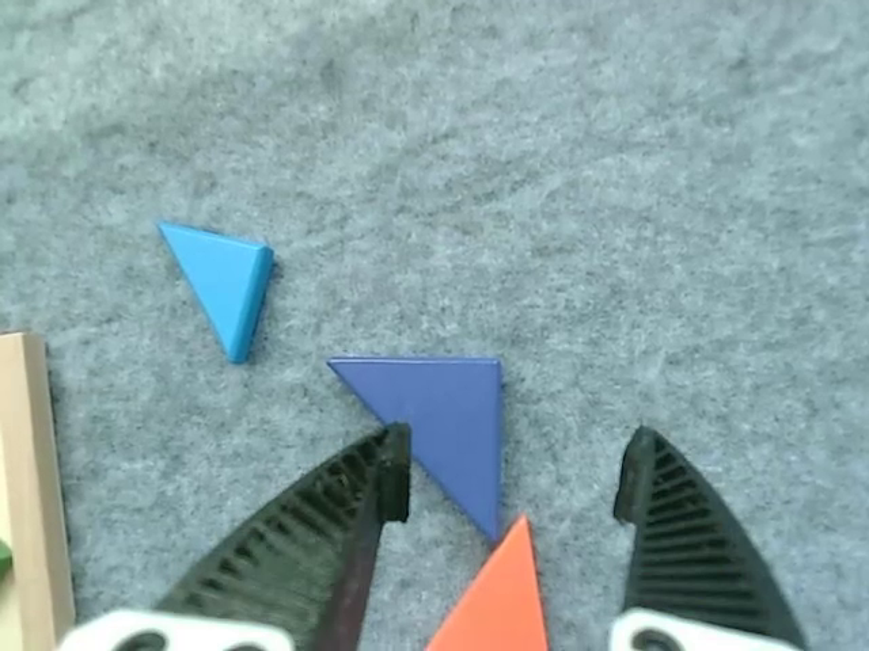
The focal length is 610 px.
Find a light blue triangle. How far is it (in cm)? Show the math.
Location: (223, 280)
Edges: (197, 295), (273, 254)
Span in pixels = √((273 - 197)² + (295 - 254)²) = 86 px
True span ≈ 2.4 cm
Depth = focal length × true span / span in pixels = 610 × 2.4 / 86 = 17.0 cm
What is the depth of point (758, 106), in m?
0.172
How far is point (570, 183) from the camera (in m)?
0.174
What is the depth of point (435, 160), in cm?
18.0
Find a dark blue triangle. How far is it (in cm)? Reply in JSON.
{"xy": [443, 412], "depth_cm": 16.0}
